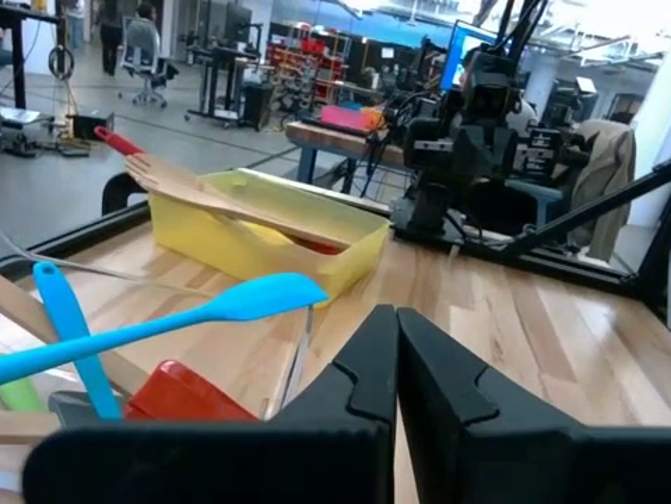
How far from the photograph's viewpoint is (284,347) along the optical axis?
38.8 centimetres

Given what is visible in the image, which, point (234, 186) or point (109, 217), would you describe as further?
point (234, 186)

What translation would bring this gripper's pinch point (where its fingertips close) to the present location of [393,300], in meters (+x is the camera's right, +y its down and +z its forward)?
(0.051, 0.034, 0.395)

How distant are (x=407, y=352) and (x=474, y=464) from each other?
3.1 cm

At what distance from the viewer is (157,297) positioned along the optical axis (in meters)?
0.43

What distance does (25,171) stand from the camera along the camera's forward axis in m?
3.23

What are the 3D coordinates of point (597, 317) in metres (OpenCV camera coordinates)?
(0.333, 0.083, 0.560)

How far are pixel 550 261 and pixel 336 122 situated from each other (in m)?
1.21

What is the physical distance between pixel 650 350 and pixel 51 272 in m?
0.59

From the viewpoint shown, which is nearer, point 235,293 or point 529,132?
point 235,293

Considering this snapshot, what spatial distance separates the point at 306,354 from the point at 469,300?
9.61 inches

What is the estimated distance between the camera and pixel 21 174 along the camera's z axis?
3188 millimetres

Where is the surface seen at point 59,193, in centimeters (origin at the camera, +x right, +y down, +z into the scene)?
(-177.9, -37.4, 296.6)

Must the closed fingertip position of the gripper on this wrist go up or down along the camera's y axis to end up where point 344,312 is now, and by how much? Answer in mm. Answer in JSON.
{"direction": "down", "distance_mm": 42}

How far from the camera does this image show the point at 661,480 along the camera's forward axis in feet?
0.11

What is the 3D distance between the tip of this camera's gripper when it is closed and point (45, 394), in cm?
28.5

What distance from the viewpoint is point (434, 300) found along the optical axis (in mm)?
522

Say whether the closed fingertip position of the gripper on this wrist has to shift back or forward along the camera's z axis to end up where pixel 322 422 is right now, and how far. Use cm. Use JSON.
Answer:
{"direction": "back", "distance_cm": 5.2}

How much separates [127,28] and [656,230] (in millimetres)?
5056

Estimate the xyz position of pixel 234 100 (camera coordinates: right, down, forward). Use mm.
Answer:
(-1020, -1532, 4619)

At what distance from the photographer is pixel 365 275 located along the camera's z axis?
0.55 m

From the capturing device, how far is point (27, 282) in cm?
41.7

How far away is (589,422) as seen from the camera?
365 mm

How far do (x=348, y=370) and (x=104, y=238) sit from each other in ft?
1.79

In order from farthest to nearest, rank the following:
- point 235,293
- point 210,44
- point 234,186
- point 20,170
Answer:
point 210,44 > point 20,170 > point 234,186 > point 235,293

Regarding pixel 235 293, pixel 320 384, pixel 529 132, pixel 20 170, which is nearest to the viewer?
pixel 320 384

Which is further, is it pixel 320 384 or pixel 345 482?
pixel 320 384
